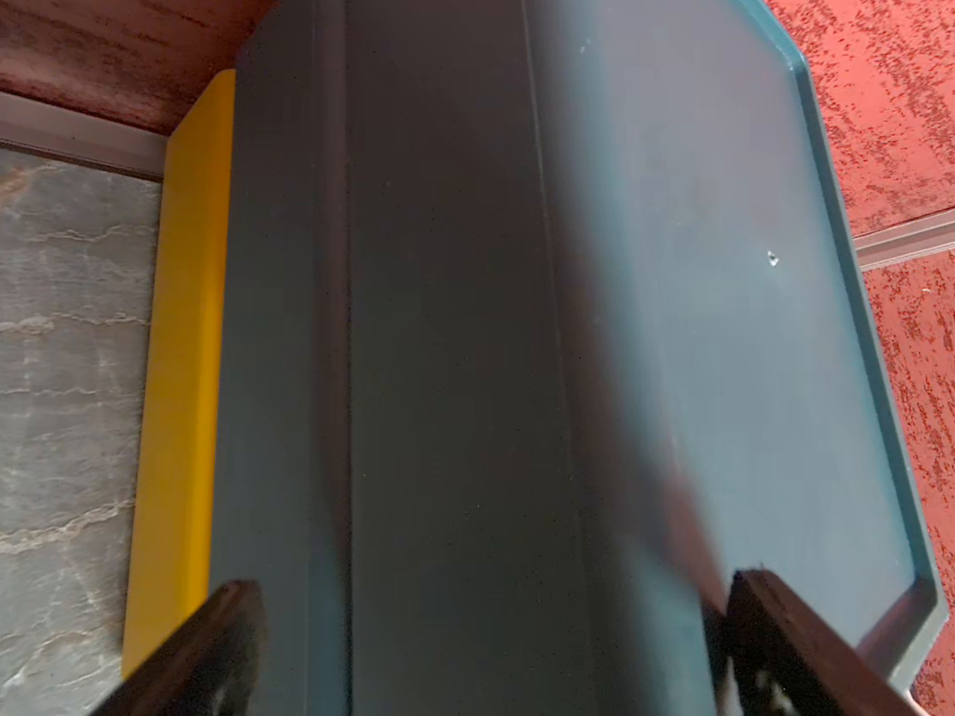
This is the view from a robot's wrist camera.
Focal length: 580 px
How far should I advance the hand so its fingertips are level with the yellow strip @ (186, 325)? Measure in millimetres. 113mm.
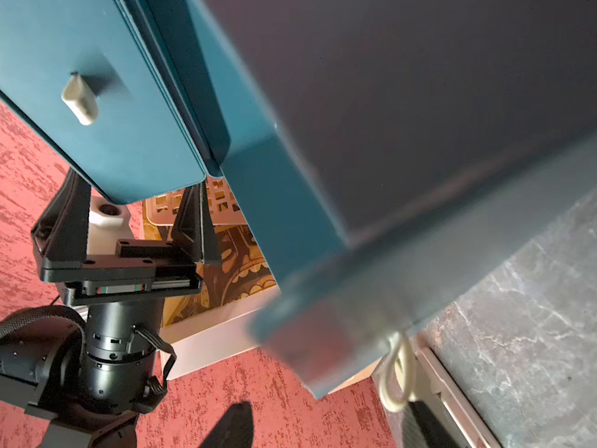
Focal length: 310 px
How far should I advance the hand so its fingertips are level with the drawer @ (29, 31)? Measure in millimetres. 96mm.
